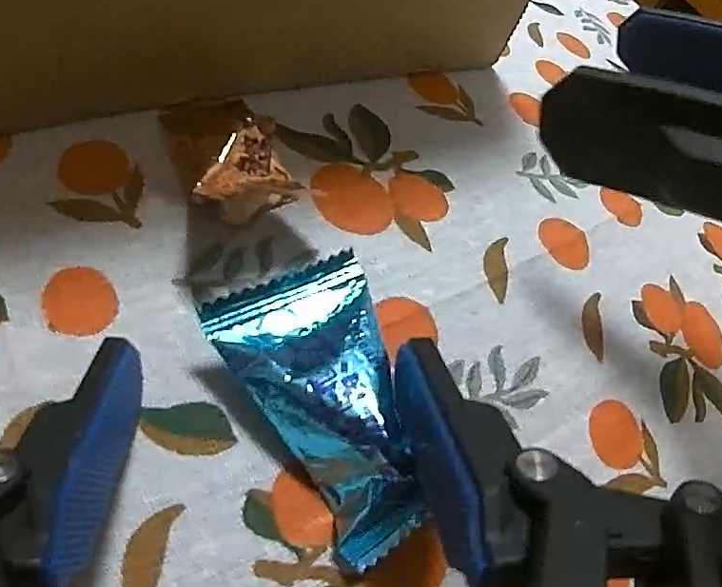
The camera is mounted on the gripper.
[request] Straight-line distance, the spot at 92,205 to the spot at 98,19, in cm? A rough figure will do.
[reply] They're about 5 cm apart.
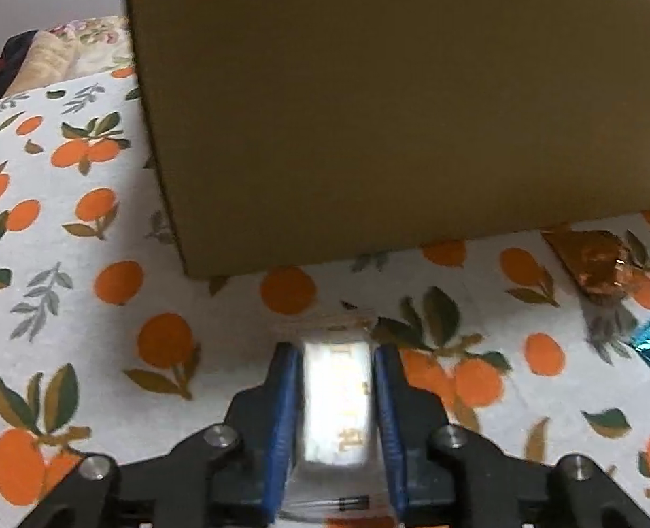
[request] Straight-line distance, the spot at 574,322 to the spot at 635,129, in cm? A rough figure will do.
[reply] They're about 9 cm apart.
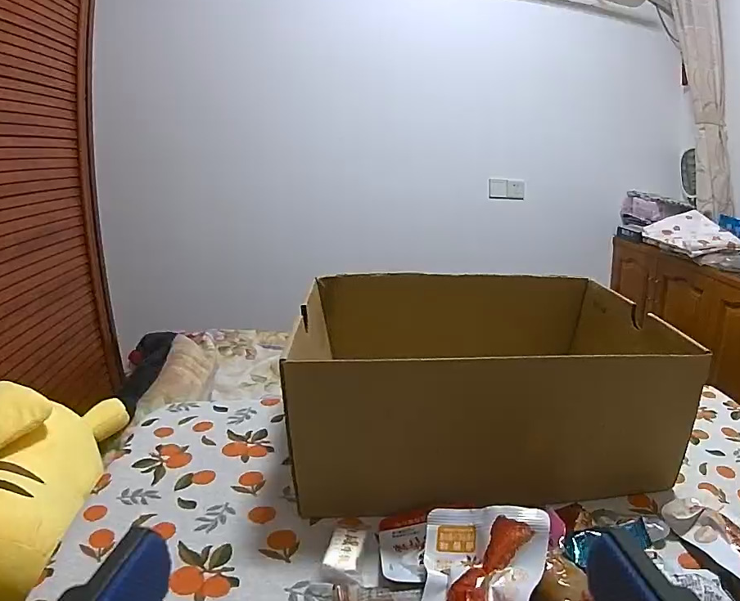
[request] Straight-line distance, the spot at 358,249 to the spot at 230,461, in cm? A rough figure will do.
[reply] They're about 190 cm apart.
